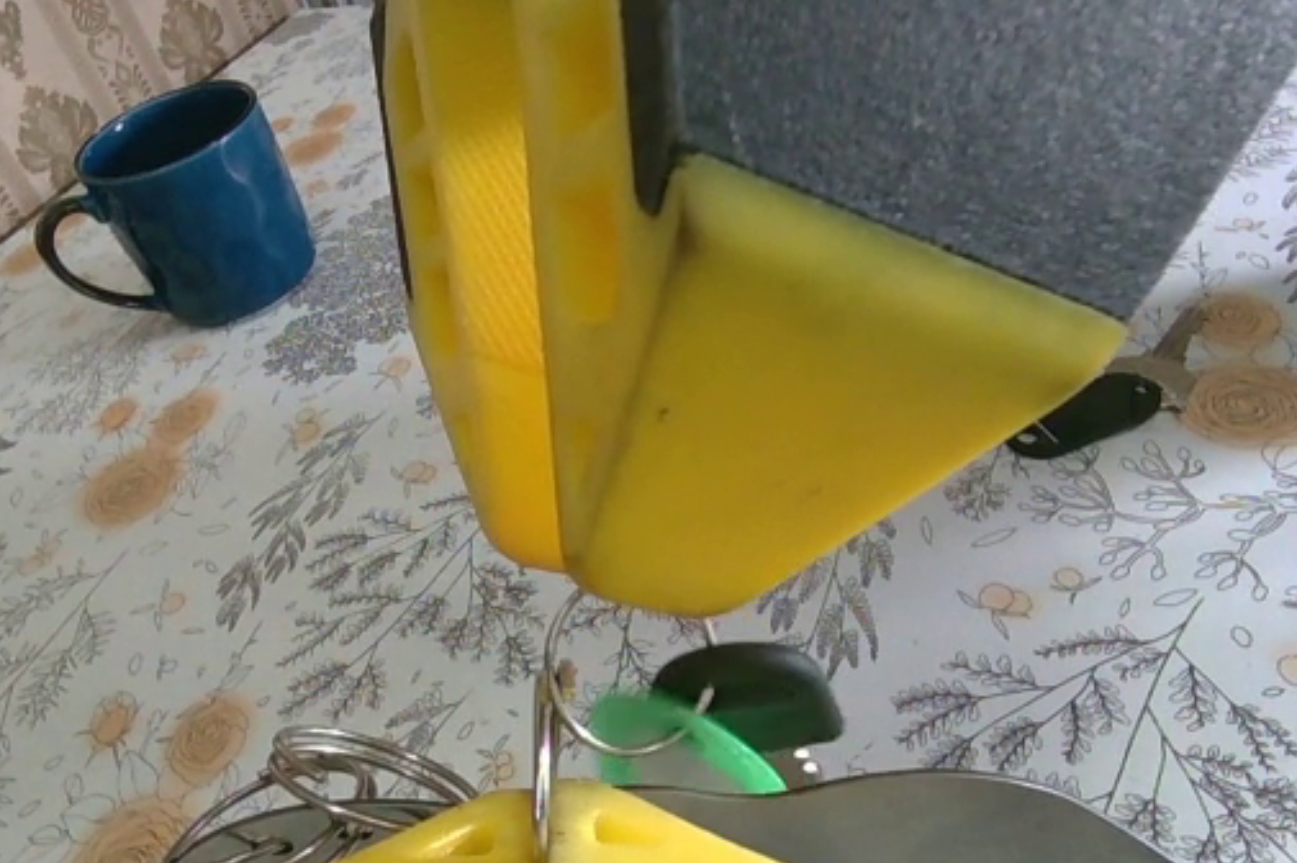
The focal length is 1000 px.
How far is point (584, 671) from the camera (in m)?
0.29
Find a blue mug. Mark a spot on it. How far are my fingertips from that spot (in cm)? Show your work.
Where the fingertips would meet: pixel (546, 837), depth ≈ 9.4 cm
Blue mug: pixel (191, 186), depth ≈ 42.8 cm
Ahead = object depth - fingertip depth = 42.8 - 9.4 = 33.4 cm
Right of the fingertips ≈ -14.6 cm
Down from the fingertips ≈ -15.7 cm
Straight-line distance = √(ahead² + right² + down²) = √(33.4² + (-14.6)² + (-15.7)²) = 39.7 cm
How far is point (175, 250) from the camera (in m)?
0.45
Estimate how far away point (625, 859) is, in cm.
7.5
